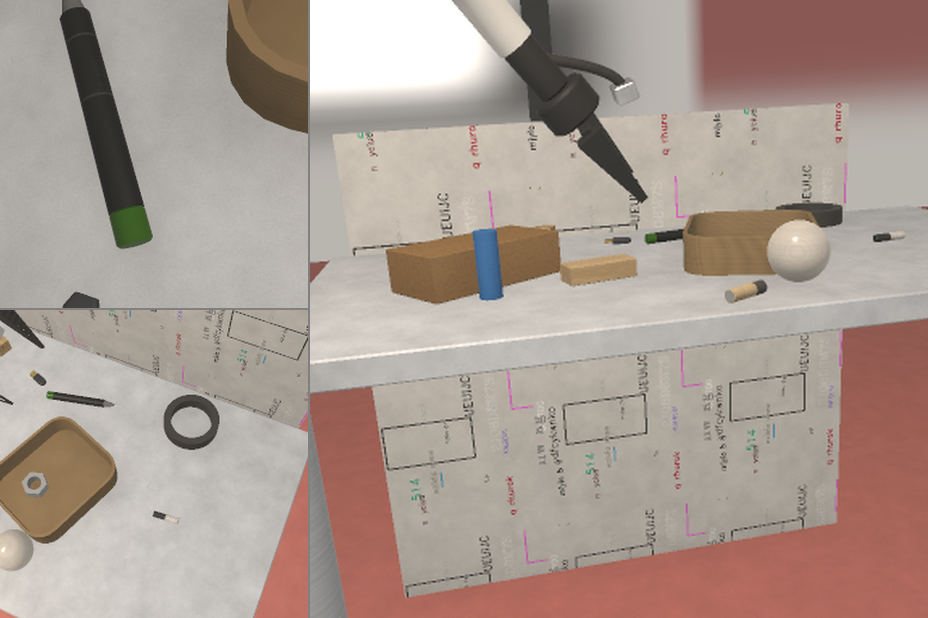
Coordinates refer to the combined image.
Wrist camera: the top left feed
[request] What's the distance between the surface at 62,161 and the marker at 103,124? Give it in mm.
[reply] The segment joining the surface at 62,161 and the marker at 103,124 has a length of 29mm.
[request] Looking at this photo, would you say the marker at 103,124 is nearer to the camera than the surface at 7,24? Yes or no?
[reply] Yes
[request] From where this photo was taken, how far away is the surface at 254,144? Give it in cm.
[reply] The surface at 254,144 is at a depth of 20.5cm.
